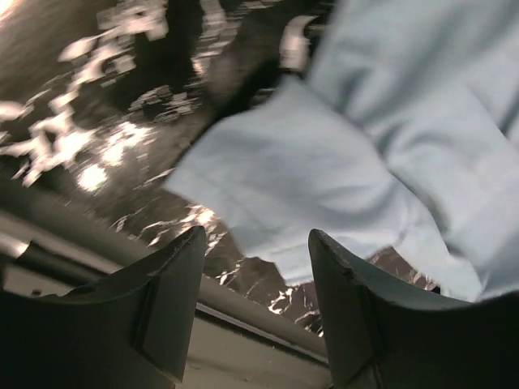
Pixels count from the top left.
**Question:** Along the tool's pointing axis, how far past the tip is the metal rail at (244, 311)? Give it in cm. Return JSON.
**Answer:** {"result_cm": 4.0}

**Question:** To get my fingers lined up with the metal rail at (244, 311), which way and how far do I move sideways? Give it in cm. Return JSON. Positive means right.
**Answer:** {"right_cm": -1.5}

